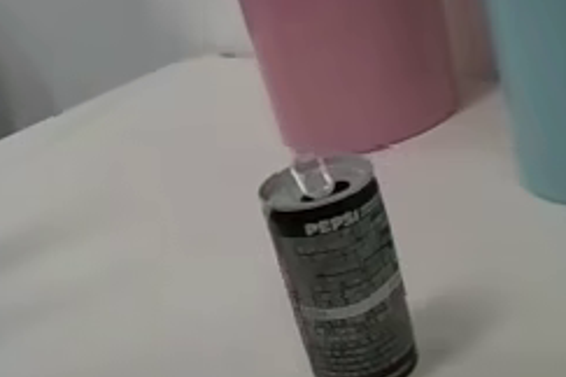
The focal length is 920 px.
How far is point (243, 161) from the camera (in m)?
0.764
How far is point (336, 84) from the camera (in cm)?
69.2
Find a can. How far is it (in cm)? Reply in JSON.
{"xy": [331, 236], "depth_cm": 38.5}
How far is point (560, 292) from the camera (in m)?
0.466
